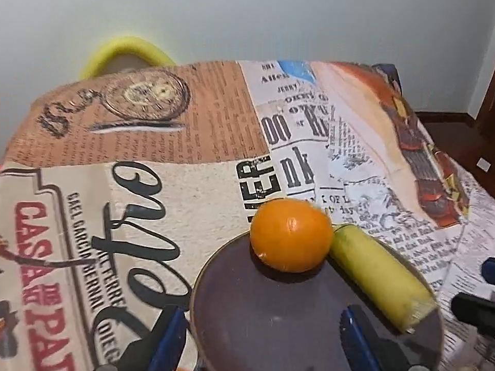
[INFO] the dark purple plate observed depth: 9.0 in.
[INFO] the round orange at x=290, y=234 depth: 9.3 in.
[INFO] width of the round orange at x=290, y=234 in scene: 2.5 in.
